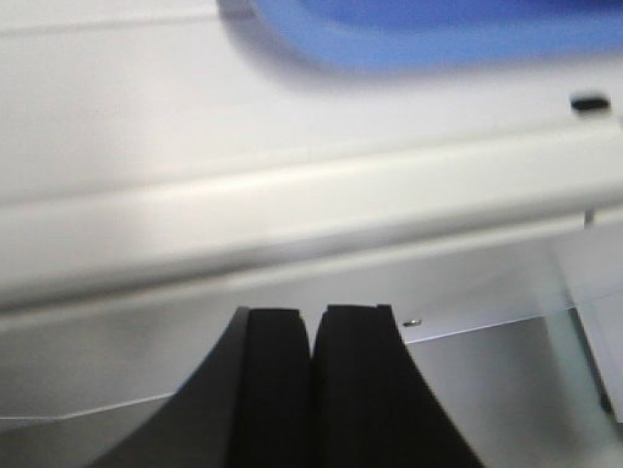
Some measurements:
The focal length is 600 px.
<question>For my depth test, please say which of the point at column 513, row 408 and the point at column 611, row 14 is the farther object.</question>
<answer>point at column 513, row 408</answer>
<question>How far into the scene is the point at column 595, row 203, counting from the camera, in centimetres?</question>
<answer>24.5</answer>
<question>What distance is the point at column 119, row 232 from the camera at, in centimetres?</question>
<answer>19.3</answer>
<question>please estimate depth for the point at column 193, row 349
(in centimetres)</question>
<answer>32.2</answer>
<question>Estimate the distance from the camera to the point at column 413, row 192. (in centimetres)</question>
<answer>20.7</answer>
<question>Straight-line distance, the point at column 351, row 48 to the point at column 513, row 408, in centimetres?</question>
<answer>85.9</answer>
